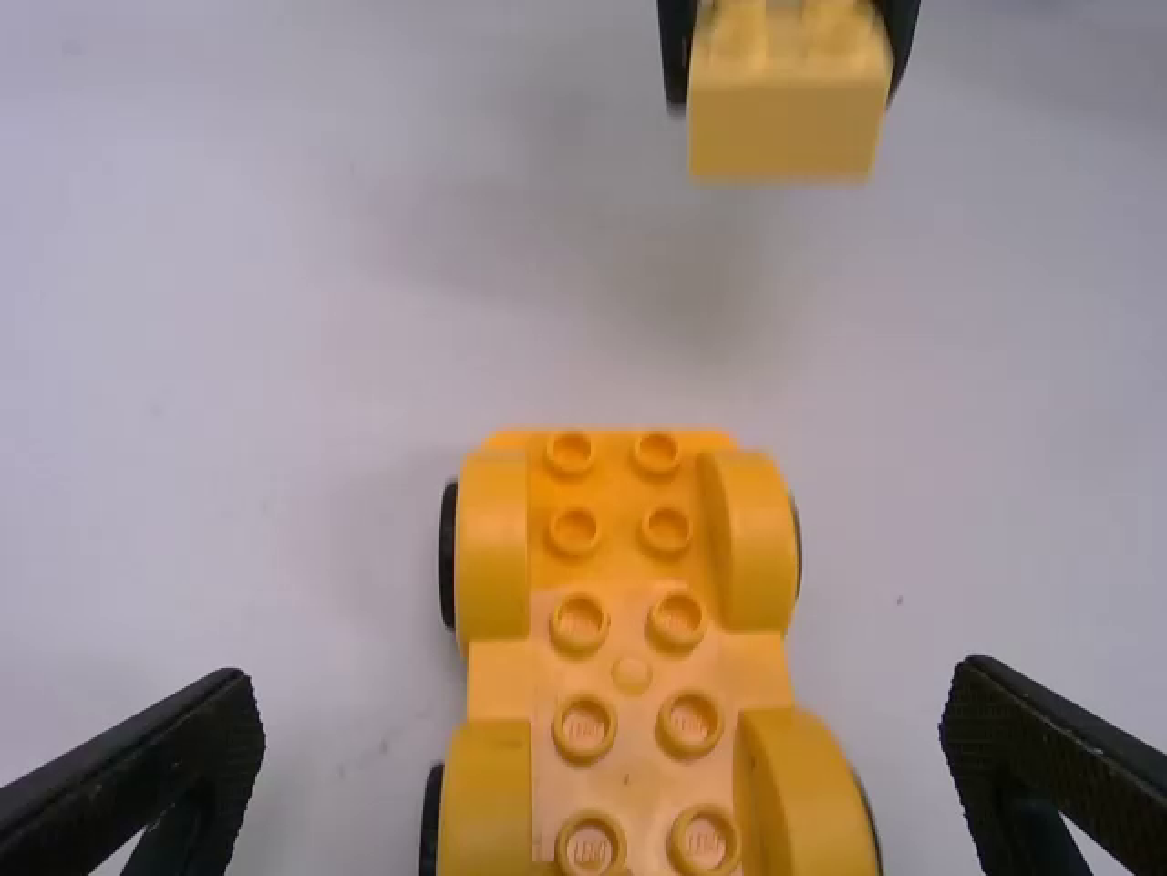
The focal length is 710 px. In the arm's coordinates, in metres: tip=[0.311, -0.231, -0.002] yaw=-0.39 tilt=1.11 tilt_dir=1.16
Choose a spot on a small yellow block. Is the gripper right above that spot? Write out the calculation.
Small yellow block: pixel (788, 81)
Spot straight below the gripper: (599, 731)
Gap right in the picture ≈ 0.031 m
Gap up in the picture ≈ 0.088 m
Picture right, in the arm's axes = (cos(yaw), sin(yaw)) = (cos(-0.39), sin(-0.39)) = (0.925, -0.380)
Picture up, in the arm's axes = (-sin(yaw), cos(yaw)) = (0.380, 0.925)
Move = gap right · picture right + gap up · picture up = 0.031 · (0.925, -0.380) + 0.088 · (0.380, 0.925) = (0.062, 0.070) m
New position = tip + move = (0.311, -0.231) + (0.062, 0.070) = (0.373, -0.161) m
Distance to move = √(0.062² + 0.070²) = 0.094 m
Lined up (within 0.02 m)? 0.094 ≥ 0.02, so no
